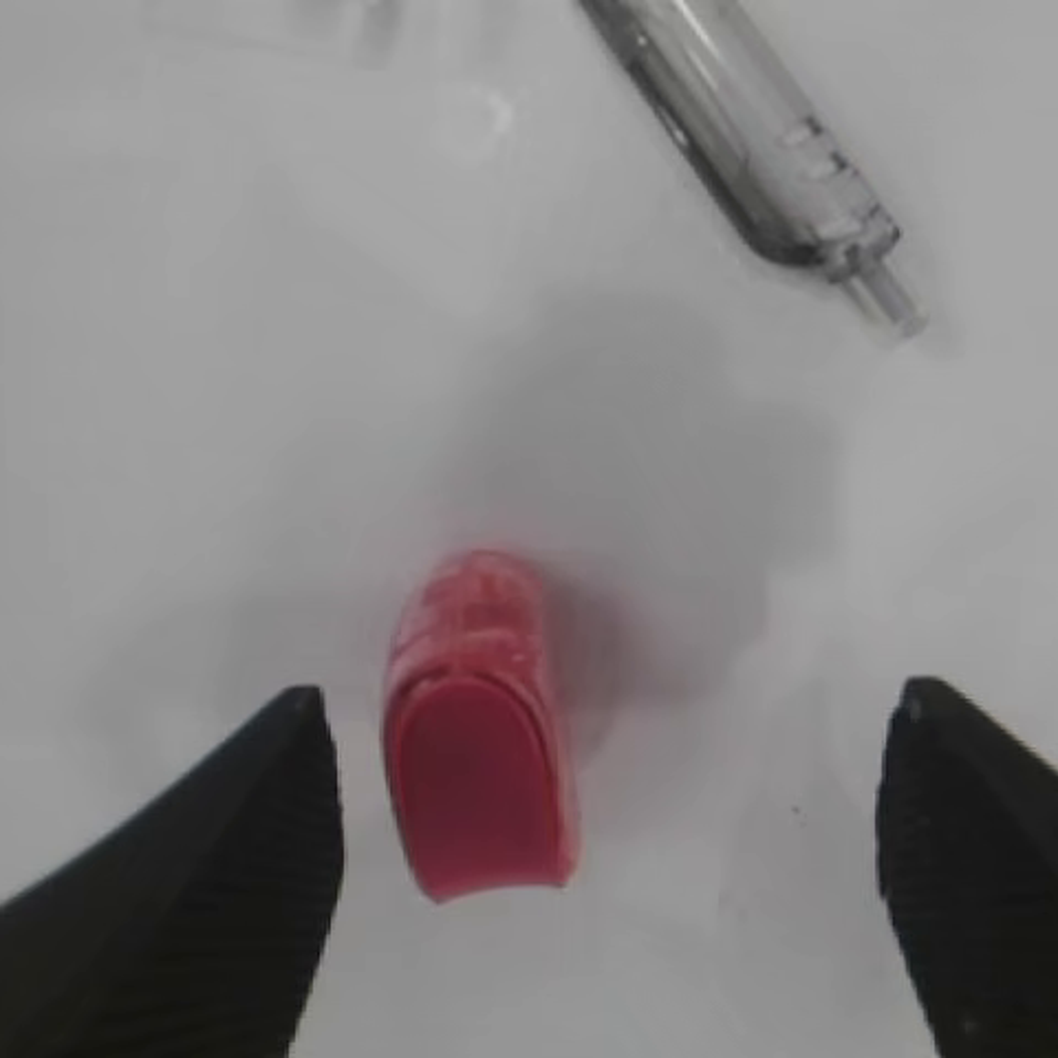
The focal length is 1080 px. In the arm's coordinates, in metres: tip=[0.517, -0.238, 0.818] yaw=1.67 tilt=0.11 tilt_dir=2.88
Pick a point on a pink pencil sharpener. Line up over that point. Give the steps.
Pink pencil sharpener: at (481, 728)
Where the gripper would land: (593, 600)
Offset right in the image ≈ -0.014 m
Offset up in the image ≈ 0.001 m
Image right, in the arm's axes = (cos(yaw), sin(yaw)) = (cos(1.67), sin(1.67)) = (-0.099, 0.995)
Image up, in the arm's axes = (-sin(yaw), cos(yaw)) = (-0.995, -0.099)
Move = offset right * image right + offset up * image up = -0.014 * (-0.099, 0.995) + 0.001 * (-0.995, -0.099) = (0.000, -0.014) m
Goal = tip + move = (0.517, -0.238) + (0.000, -0.014) = (0.517, -0.252) m
Distance to move = sqrt(0.000^2 + (-0.014)^2) = 0.014 m
Lined up already (within 0.02 m)? 0.014 < 0.02, so yes
